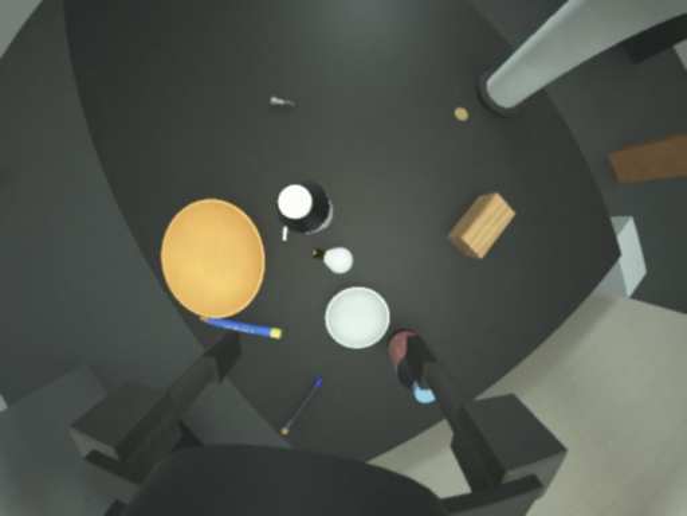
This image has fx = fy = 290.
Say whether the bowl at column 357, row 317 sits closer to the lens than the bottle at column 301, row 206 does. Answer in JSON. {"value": false}
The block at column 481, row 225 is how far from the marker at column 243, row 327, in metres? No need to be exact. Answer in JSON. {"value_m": 0.38}
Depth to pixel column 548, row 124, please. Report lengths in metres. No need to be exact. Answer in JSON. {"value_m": 0.40}
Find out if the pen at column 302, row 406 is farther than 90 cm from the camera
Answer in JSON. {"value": false}
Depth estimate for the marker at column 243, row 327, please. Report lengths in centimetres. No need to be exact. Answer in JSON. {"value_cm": 42}
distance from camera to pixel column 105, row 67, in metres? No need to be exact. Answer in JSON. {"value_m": 0.39}
